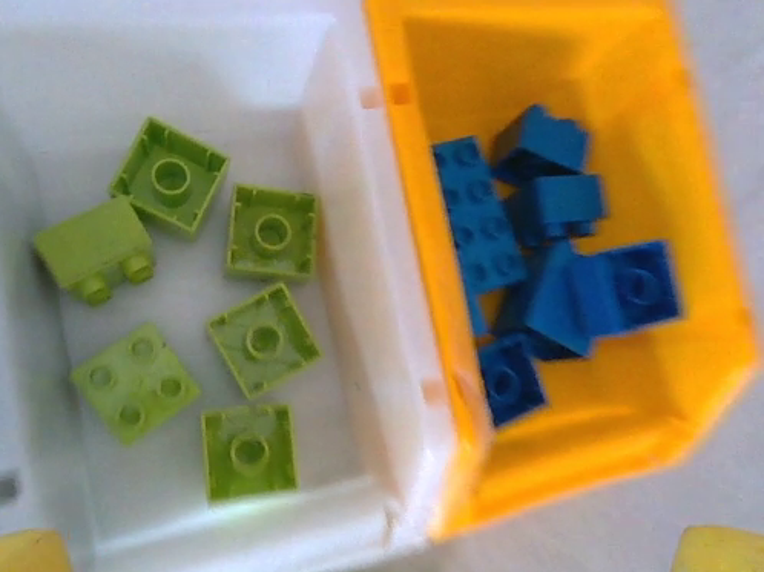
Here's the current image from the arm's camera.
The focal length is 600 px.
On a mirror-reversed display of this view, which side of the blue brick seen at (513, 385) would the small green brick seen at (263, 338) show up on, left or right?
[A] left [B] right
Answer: [B] right
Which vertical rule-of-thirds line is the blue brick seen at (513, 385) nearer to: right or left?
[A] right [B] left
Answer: [A] right
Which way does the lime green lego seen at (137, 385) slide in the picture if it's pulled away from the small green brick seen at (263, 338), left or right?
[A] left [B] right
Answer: [A] left
